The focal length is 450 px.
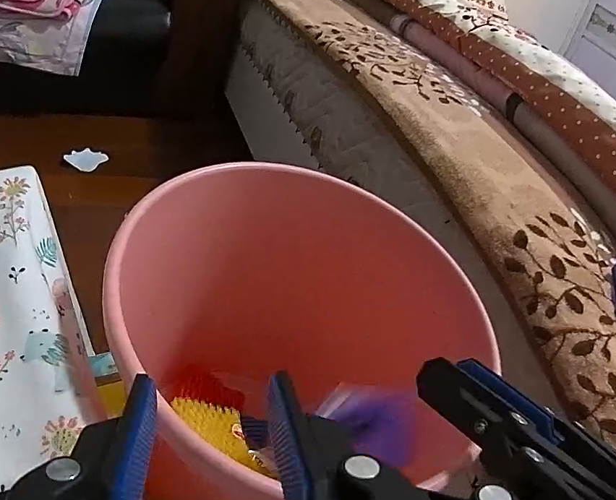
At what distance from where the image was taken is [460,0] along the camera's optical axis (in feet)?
2.89

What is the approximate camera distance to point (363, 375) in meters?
0.34

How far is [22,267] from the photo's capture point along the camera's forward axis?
0.655 ft

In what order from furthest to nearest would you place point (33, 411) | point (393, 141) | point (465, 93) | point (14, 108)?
point (14, 108), point (465, 93), point (393, 141), point (33, 411)

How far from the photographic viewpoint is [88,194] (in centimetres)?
94.1

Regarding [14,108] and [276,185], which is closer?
[276,185]

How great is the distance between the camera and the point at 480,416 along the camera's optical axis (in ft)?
0.46

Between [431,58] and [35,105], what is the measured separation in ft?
3.45

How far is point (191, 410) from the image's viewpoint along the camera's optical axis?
0.34m

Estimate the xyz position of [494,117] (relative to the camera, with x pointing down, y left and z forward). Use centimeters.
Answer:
(-22.2, -32.4, 68.7)

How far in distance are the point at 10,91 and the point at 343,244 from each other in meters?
1.17

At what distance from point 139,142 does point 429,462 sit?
3.762ft

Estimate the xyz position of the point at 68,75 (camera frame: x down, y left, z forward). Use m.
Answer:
(-0.497, 0.633, 1.031)

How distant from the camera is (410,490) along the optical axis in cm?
7.2

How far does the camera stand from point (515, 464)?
10.7 cm

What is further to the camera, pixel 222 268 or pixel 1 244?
pixel 222 268

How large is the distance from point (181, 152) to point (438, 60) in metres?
0.71

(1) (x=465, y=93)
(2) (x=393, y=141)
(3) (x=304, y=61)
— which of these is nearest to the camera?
(2) (x=393, y=141)

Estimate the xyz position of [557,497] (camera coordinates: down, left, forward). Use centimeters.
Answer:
(5.8, -6.6, 8.6)

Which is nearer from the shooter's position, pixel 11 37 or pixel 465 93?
pixel 465 93

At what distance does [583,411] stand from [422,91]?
0.51m

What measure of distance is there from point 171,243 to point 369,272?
0.14 metres

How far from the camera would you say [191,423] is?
334 millimetres
